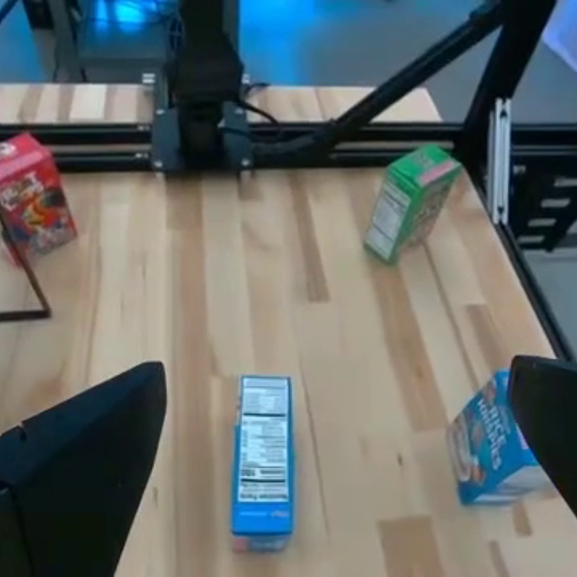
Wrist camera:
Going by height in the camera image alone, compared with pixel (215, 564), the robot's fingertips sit higher.
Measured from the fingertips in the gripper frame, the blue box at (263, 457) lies 3cm left, 20cm down and 23cm forward.
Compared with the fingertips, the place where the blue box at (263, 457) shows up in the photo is lower.
